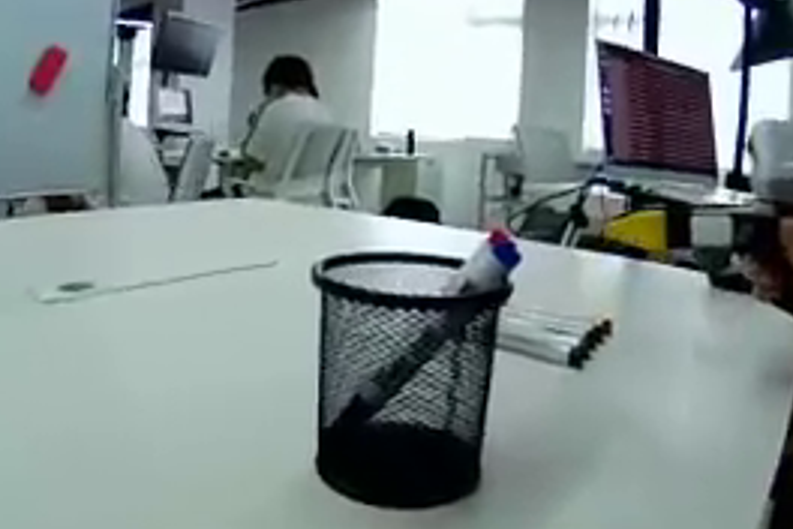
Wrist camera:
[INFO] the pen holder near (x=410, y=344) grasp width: 0.073 metres.
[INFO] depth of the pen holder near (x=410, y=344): 0.251 metres.
